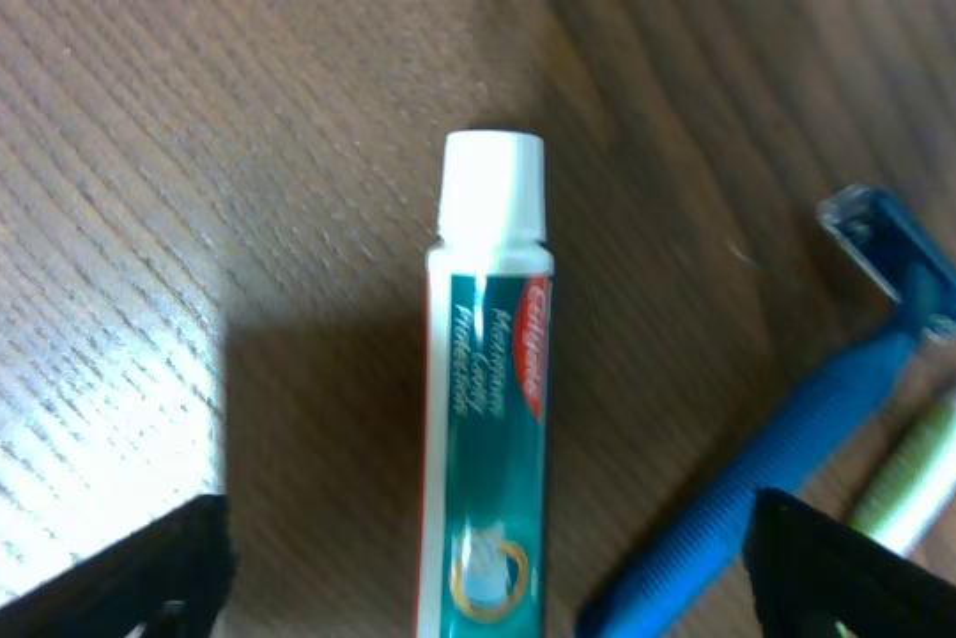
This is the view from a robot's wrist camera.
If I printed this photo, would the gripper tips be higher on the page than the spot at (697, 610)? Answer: yes
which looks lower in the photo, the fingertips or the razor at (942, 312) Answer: the fingertips
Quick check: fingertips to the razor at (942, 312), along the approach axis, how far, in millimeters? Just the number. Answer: 39
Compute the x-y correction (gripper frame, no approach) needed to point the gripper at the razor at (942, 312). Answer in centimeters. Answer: 10.0 right, 2.0 up
